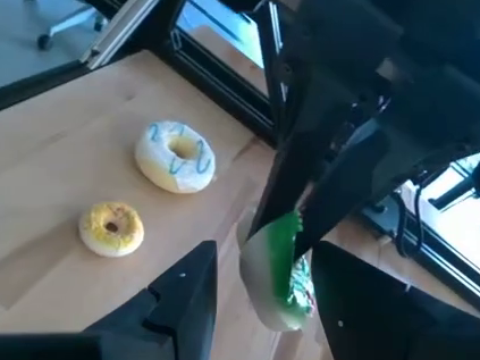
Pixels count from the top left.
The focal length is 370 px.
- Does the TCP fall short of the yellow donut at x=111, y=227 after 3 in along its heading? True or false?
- True.
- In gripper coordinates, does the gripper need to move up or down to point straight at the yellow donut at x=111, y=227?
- The gripper should go down.
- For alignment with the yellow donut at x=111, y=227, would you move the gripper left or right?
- Left, as far as I can tell.
